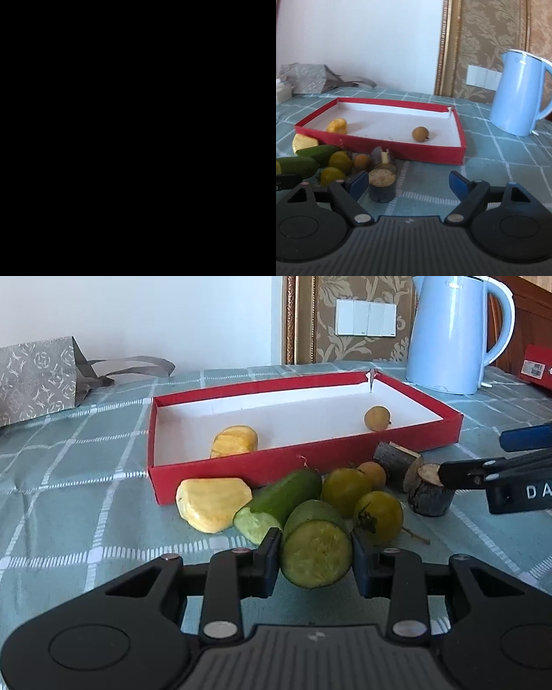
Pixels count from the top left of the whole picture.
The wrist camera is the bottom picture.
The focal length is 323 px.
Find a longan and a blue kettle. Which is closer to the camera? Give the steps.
Longan: at (376, 418), depth ≈ 34.8 cm
Blue kettle: at (452, 332), depth ≈ 50.9 cm
Compare the depths: 34.8 < 50.9
Closer to the camera: longan
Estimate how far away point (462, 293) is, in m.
0.48
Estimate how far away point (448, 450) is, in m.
0.33
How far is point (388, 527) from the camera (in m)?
0.19
